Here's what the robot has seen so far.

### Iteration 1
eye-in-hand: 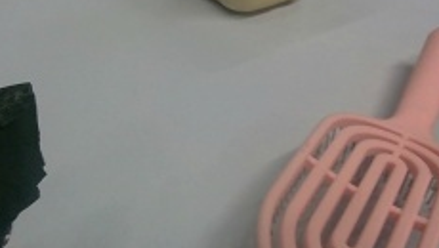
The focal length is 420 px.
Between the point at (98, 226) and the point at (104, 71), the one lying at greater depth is the point at (104, 71).

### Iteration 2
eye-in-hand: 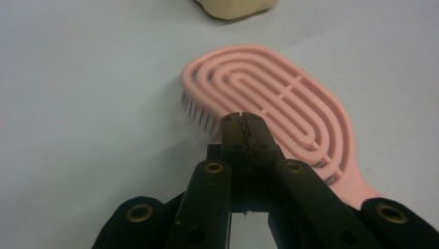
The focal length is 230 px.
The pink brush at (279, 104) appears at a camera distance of 139 mm.

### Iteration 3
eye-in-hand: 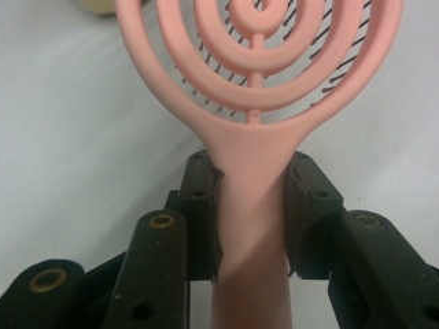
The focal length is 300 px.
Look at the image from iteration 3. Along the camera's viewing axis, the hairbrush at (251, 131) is 74 mm out.

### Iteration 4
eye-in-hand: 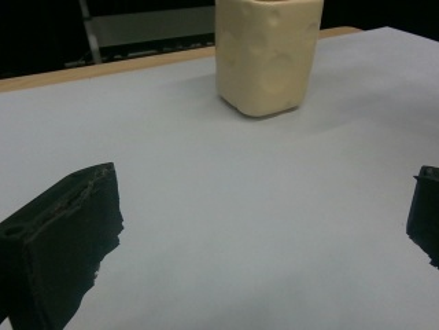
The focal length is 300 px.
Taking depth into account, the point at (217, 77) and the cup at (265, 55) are 78 mm apart.

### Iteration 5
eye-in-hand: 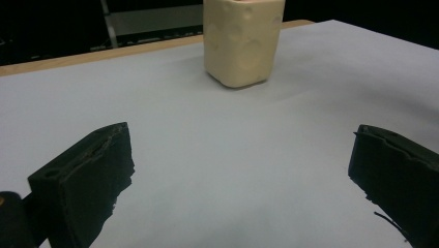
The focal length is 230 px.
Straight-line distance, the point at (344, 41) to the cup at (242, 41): 337 mm.
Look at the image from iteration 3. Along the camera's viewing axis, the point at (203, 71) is 67 mm out.
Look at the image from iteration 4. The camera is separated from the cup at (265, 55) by 263 mm.
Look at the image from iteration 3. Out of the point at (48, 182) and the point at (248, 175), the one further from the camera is the point at (48, 182).
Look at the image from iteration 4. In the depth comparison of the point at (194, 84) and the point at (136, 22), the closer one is the point at (194, 84).
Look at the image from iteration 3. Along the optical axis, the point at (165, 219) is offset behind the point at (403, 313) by 23 mm.
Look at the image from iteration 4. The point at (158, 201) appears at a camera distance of 221 mm.
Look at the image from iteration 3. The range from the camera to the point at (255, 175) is 76 mm.
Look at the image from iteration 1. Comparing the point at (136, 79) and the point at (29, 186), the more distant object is the point at (136, 79).
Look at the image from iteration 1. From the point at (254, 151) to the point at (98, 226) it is 91 mm.
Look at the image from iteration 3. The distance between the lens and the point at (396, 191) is 141 mm.
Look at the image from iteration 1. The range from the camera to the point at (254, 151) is 233 mm.
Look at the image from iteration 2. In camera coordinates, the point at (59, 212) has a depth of 121 mm.
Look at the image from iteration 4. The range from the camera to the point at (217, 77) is 328 mm.
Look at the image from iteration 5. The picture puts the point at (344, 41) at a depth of 484 mm.
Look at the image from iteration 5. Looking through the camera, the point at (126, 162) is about 84 mm away.
